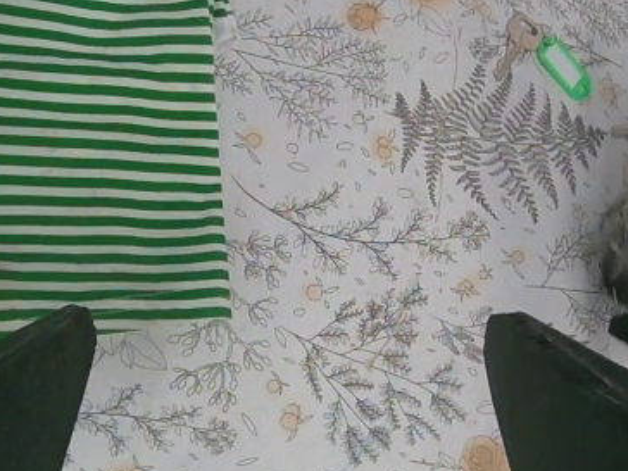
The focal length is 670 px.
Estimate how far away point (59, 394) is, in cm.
12.9
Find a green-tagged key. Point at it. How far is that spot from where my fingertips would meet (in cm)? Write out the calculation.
Where the fingertips would meet: at (285, 324), depth ≈ 14.9 cm
Green-tagged key: at (565, 68), depth ≈ 44.3 cm
Ahead = object depth − fingertip depth = 44.3 − 14.9 = 29.4 cm
Right of the fingertips ≈ 17.8 cm
Down from the fingertips ≈ -13.3 cm
Straight-line distance = √(ahead² + right² + down²) = √(29.4² + 17.8² + (-13.3)²) = 36.9 cm
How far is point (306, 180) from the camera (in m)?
0.38
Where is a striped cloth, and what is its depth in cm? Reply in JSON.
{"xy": [12, 7], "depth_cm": 32.8}
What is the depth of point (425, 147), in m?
0.40
